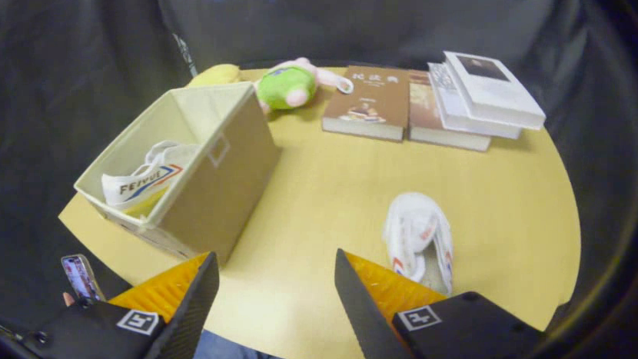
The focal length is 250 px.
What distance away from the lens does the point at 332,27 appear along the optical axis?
655mm

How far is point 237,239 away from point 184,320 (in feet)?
0.981

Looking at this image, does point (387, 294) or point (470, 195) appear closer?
point (387, 294)

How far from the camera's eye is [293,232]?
1.195 feet

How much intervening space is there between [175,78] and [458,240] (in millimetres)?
1176

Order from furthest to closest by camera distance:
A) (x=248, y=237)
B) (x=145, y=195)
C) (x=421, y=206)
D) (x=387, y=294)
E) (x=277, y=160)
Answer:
(x=277, y=160) → (x=248, y=237) → (x=421, y=206) → (x=145, y=195) → (x=387, y=294)

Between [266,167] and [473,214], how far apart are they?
1.182 feet

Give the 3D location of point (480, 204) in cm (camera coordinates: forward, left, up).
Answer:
(35.9, -27.1, -5.3)

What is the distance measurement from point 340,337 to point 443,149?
39.6 centimetres

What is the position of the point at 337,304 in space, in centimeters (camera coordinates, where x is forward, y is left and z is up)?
(29.5, -3.0, -18.8)

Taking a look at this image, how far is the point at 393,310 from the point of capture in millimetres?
86

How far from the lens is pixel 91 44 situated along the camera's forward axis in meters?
0.459

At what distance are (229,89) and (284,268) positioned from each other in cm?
31.3

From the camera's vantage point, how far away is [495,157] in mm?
412

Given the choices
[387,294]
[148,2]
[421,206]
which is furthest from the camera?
[148,2]

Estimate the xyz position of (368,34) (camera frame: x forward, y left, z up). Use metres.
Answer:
(0.648, -0.173, 0.503)

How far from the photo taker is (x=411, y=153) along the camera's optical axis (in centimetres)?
44.1

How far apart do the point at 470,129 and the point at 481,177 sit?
0.100 meters

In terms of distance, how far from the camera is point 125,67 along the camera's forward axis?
0.642 m

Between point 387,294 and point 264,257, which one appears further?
point 264,257

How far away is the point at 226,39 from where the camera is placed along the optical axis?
2.464ft

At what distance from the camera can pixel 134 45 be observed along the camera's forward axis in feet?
2.067

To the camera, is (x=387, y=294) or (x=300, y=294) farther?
(x=300, y=294)
